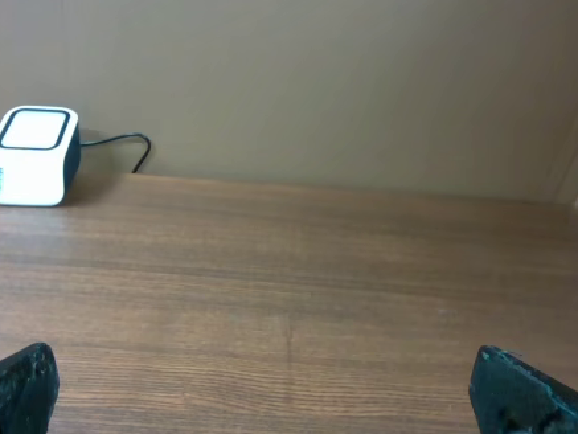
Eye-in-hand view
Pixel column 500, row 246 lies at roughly 55.4 cm from the camera.
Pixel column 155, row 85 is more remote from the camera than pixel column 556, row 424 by 50.2 cm.
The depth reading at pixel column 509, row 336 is 40.1 cm.
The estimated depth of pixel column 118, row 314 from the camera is 35.5 cm.
